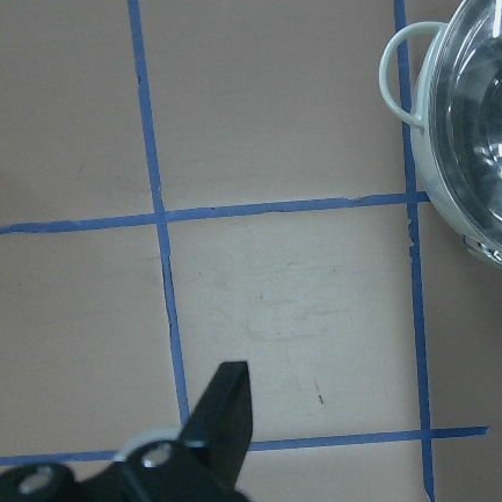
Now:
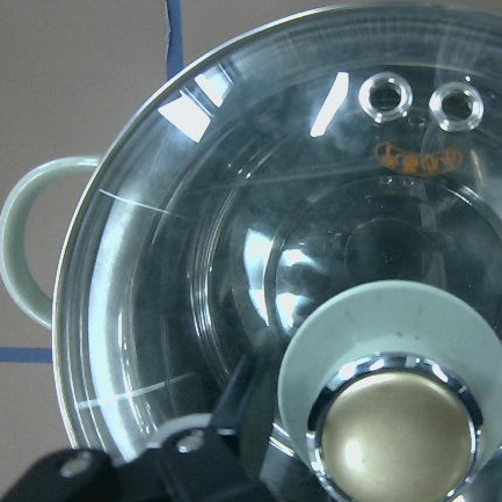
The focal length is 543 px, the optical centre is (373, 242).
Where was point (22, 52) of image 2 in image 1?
[296, 4]
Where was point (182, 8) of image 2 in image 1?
out of view
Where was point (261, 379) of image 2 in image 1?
on the gripper
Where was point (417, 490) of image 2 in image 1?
out of view
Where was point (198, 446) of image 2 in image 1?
on the gripper
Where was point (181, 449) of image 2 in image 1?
on the gripper
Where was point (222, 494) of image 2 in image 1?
on the gripper
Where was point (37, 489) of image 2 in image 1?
on the gripper
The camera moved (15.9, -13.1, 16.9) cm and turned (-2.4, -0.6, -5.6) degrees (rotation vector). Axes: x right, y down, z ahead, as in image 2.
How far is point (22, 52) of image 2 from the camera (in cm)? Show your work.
Match in image 1: (296, 4)
Lens distortion: small
Without the rotation = (296, 4) rotated by (2.4, 0.6, 5.6) degrees = (325, -30)
Disparity in x = 325 - 22 = 303 px
Pixels from centre = 325 - 373 = -48 px
Depth = (focal length * move right - pixels from centre * move ahead) / disparity = (543 * 15.9 - (-48) * 16.9) / 303 = (8633.7 - (-811.2)) / 303 = 9444.9 / 303 = 31.2 cm
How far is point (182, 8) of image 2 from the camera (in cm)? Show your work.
Match in image 1: out of view, so can't triangulate
Depth ≈ 30.2 cm
